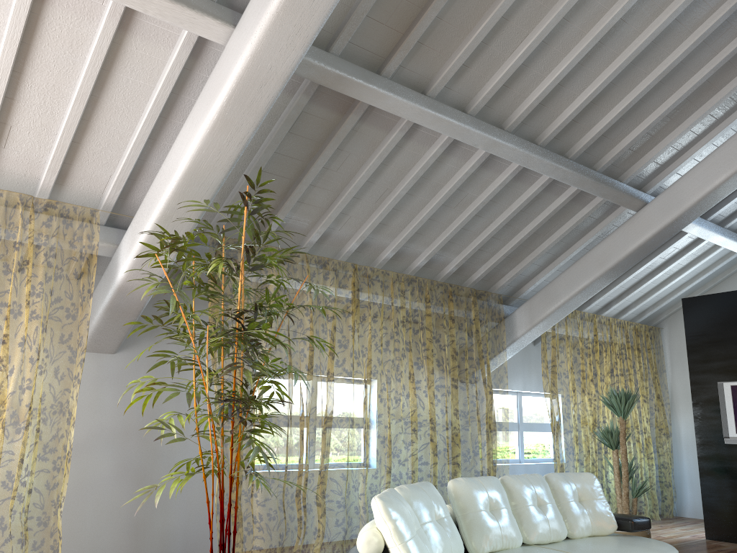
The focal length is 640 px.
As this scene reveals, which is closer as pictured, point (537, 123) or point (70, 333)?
point (537, 123)

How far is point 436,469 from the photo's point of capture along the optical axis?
12.9 metres

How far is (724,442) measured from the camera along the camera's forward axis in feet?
22.2

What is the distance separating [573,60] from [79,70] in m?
3.38

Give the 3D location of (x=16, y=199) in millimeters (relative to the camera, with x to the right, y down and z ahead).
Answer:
(-5781, -1270, 10474)

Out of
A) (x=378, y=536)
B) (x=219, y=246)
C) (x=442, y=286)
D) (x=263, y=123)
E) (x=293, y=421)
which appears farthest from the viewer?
(x=219, y=246)

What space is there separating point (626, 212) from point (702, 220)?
111 cm

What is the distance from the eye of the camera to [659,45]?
491cm

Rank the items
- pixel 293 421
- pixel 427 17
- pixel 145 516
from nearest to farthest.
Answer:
1. pixel 427 17
2. pixel 145 516
3. pixel 293 421

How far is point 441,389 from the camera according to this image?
36.7 ft

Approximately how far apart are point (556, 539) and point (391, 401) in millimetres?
6170

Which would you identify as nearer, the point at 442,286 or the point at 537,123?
the point at 537,123

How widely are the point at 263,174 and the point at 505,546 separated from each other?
3084 mm

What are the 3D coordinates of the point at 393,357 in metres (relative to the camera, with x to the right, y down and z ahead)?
(0.36, 1.18, 9.32)

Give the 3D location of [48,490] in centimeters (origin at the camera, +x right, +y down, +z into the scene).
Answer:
(-478, 320, 955)

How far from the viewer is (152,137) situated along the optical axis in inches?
171

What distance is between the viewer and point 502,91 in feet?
15.9

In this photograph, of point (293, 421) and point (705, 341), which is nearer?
point (705, 341)

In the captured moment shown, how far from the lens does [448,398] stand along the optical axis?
989 centimetres

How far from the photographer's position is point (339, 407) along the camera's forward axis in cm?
1034

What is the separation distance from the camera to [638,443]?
63.5 feet

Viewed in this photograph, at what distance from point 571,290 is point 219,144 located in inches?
168

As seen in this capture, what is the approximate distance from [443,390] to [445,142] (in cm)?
689
